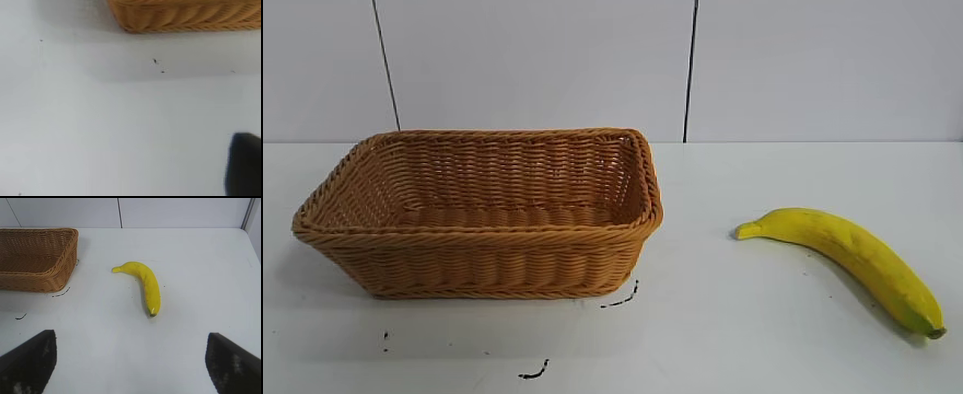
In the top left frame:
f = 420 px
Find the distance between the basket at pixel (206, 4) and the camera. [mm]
362 millimeters
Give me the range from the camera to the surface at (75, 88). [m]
0.370 meters
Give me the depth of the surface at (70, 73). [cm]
37.8 centimeters
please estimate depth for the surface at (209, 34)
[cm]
42.5 centimeters
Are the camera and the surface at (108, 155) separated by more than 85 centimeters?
nope
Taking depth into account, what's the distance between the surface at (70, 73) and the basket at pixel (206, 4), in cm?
13.2 centimeters
